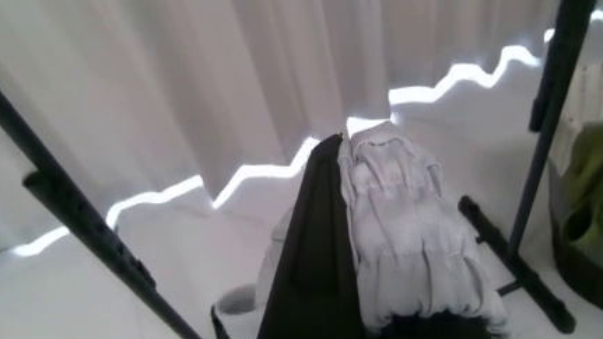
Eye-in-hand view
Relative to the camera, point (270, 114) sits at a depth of 138 centimetres.
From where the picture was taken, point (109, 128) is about 123 centimetres away.
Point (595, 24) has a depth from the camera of 164 centimetres.
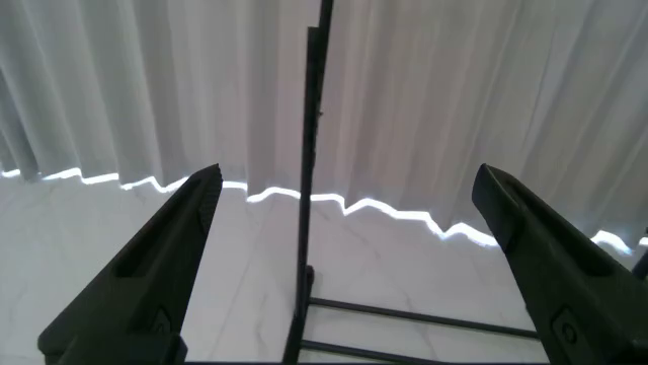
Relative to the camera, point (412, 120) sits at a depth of 125 centimetres.
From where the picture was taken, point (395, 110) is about 125 centimetres away.
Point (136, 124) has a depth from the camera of 135 centimetres.
